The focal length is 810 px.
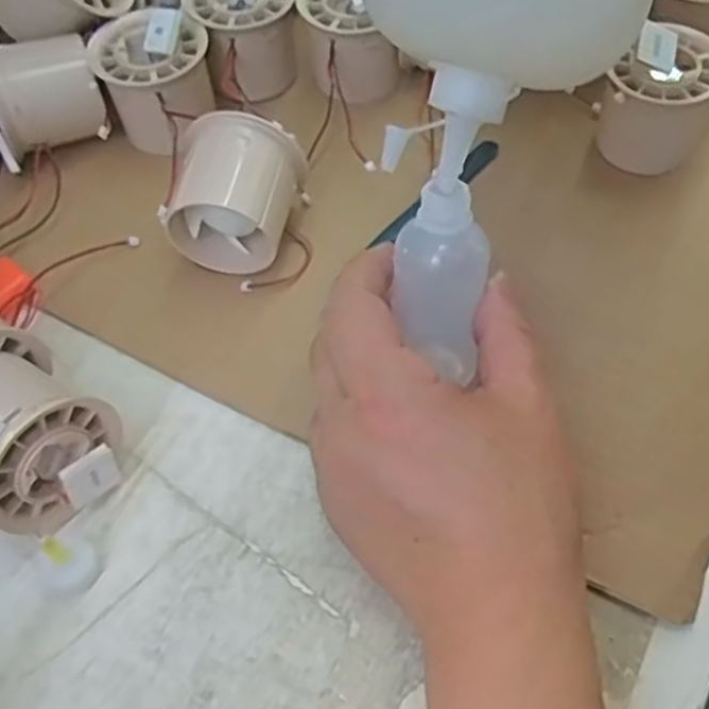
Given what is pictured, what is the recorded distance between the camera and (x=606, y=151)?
15.93 inches

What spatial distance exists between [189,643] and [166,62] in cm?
26.3

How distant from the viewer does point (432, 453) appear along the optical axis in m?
0.243

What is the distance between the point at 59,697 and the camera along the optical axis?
0.950 feet

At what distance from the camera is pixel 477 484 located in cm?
24.0

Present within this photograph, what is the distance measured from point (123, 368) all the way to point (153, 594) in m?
0.103

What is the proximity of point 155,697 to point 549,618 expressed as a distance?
14.4 cm

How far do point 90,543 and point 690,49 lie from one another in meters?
0.343

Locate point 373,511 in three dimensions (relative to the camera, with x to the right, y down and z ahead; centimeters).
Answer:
(0.6, 5.0, 25.7)

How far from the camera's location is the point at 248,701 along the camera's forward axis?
0.930 feet

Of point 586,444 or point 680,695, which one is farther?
point 586,444

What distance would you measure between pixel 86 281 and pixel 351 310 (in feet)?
0.542

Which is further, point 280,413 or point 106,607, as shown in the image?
point 280,413

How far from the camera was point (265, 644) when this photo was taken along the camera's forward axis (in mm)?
294

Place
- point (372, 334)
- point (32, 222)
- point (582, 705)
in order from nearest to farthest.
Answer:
point (582, 705) → point (372, 334) → point (32, 222)

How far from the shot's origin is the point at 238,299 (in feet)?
1.209

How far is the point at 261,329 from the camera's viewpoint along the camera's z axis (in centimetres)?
36.1

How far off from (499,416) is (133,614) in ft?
0.514

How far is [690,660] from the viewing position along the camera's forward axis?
0.277 meters

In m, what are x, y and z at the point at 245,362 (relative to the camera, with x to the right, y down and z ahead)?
(-0.047, 0.004, 0.354)

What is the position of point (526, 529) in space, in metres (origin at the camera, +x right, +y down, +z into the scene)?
(0.051, 0.052, 0.238)

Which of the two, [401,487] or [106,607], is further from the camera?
[106,607]

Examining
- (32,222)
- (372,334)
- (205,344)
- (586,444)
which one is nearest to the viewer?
(372,334)
